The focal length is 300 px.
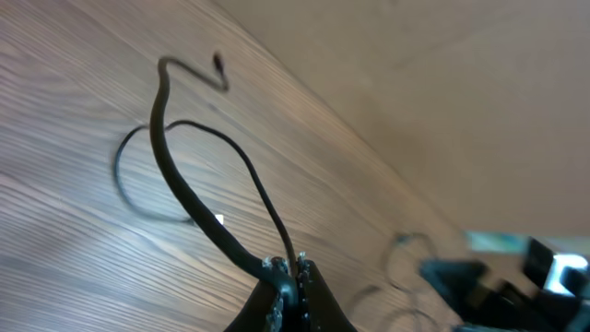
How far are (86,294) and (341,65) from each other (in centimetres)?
50.1

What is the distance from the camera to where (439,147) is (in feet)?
2.092

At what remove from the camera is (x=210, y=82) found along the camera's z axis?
47.5cm

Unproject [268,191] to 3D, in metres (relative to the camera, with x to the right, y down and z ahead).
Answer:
(-0.047, 0.042, 0.514)

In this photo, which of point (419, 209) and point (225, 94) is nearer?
point (225, 94)

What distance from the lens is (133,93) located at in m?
0.400

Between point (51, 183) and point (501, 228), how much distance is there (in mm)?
1012

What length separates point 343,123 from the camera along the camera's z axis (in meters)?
0.664

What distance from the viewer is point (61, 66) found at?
354mm

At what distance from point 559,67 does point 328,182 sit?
15.63 inches

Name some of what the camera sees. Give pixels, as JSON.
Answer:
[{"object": "cables", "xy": [153, 115]}]

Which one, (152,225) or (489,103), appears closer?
(152,225)

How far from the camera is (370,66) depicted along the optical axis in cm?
52.1

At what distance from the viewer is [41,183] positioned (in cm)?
32.7

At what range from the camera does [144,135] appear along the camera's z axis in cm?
40.1

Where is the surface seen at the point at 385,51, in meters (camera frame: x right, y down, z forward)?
(0.146, -0.187, 0.484)

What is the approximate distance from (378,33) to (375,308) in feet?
1.785

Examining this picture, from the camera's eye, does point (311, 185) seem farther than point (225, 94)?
Yes
